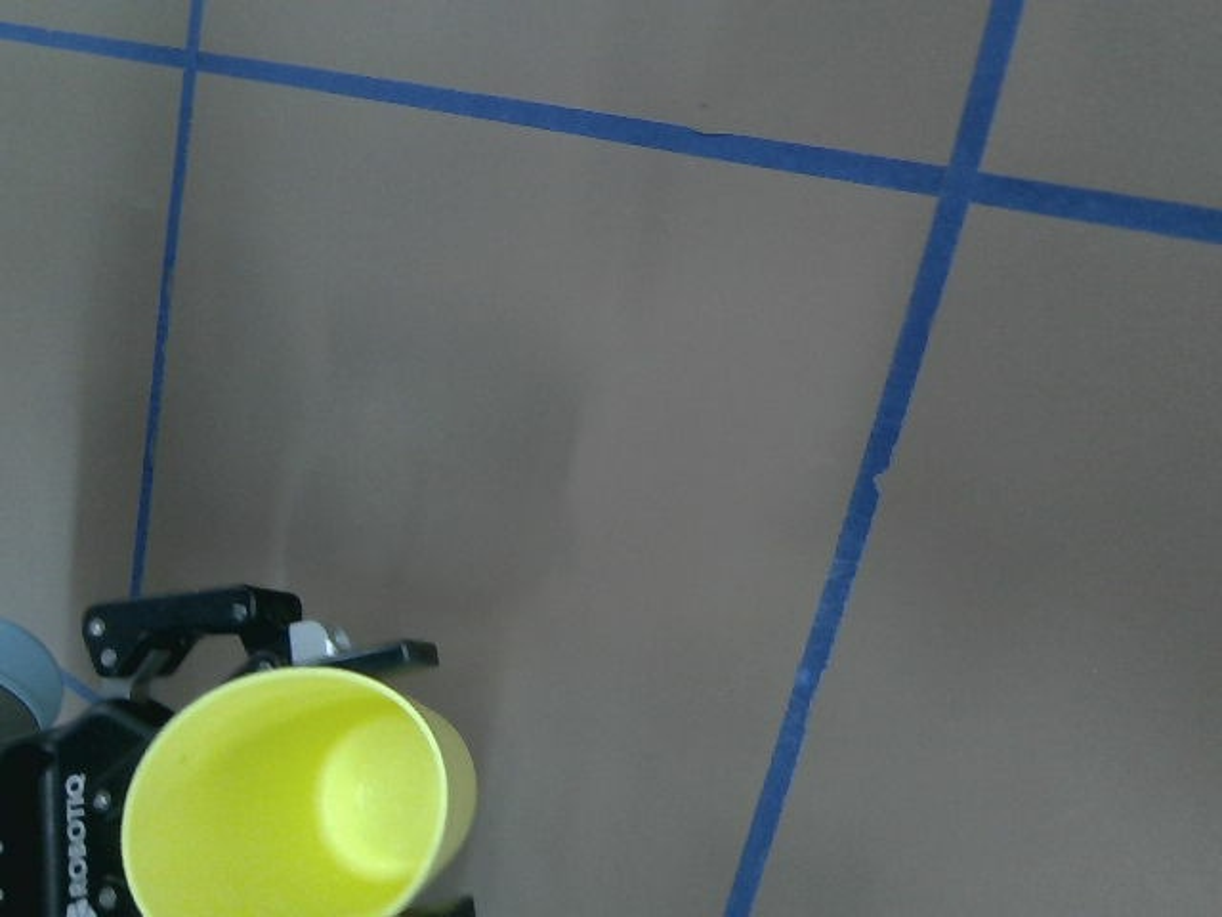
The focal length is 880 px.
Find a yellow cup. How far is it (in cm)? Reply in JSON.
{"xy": [302, 793], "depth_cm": 27.2}
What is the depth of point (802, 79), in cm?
31.5
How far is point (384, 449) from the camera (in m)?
0.427
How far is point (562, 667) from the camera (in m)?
0.391
